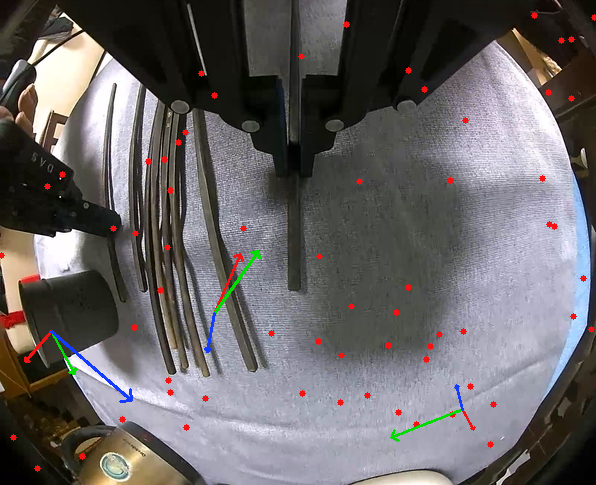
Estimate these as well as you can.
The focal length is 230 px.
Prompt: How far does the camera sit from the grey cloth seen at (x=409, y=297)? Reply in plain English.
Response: Roughly 11.4 cm.

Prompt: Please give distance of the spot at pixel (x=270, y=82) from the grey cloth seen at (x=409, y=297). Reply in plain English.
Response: Around 12.4 cm.

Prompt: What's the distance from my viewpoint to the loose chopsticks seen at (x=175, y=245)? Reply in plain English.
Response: Its depth is about 13.7 cm.

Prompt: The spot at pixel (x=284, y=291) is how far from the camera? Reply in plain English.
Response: 12.8 cm.

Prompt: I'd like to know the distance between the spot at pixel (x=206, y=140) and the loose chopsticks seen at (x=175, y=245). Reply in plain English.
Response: approx 7.3 cm

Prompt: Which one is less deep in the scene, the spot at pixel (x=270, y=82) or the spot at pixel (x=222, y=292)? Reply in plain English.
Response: That's the spot at pixel (x=270, y=82).

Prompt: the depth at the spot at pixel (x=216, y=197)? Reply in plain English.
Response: Somewhere near 13.4 cm.

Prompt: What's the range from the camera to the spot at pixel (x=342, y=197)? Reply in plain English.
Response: Close to 12.0 cm.

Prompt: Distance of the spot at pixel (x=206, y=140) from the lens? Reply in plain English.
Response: Its depth is about 13.6 cm.

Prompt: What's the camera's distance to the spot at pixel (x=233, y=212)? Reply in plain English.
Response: Depth: 13.2 cm.

